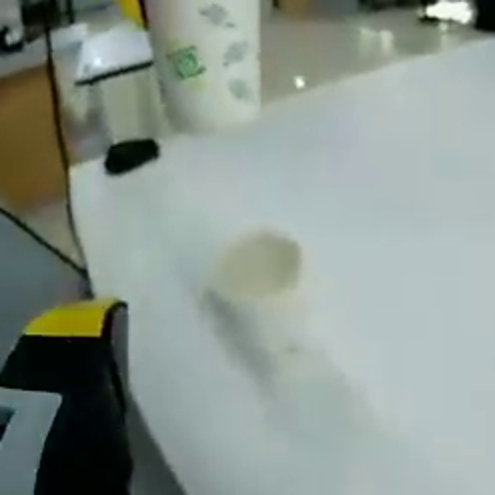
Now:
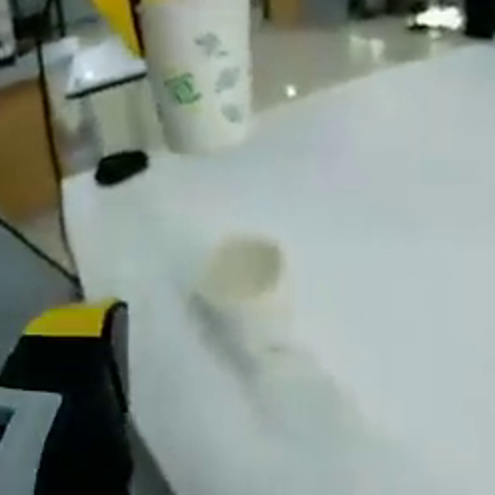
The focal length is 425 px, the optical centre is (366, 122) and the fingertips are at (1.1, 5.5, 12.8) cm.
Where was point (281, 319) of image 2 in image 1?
[298, 317]
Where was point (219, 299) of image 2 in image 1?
[234, 295]
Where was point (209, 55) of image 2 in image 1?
[215, 25]
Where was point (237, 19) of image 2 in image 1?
out of view
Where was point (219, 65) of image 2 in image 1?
[226, 37]
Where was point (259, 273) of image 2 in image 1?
[277, 270]
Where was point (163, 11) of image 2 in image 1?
out of view
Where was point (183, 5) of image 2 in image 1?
out of view
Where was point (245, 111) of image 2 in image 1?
[253, 92]
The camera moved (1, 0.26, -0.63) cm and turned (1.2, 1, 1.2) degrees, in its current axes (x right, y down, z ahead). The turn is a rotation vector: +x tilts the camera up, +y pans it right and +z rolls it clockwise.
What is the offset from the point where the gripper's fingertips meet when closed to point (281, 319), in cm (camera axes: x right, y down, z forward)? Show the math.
Same point in image 1: (298, 317)
Lens distortion: too large to triangulate
Estimated depth ≈ 28.0 cm
Right of the camera ≈ -6.1 cm
Down from the camera ≈ 14.3 cm
Offset = (right, down, depth) - fingertips = (-6.1, 14.3, 28.0) - (1.1, 5.5, 12.8) = (-7.2, 8.8, 15.2) cm
If I closed now, would that point be between the fingertips? no
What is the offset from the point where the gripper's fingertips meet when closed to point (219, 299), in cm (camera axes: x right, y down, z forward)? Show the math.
Same point in image 1: (234, 295)
Lens distortion: too large to triangulate
Estimated depth ≈ 24.5 cm
Right of the camera ≈ -9.5 cm
Down from the camera ≈ 11.4 cm
Offset = (right, down, depth) - fingertips = (-9.5, 11.4, 24.5) - (1.1, 5.5, 12.8) = (-10.6, 5.9, 11.7) cm
If I closed now, would that point be between the fingertips? no
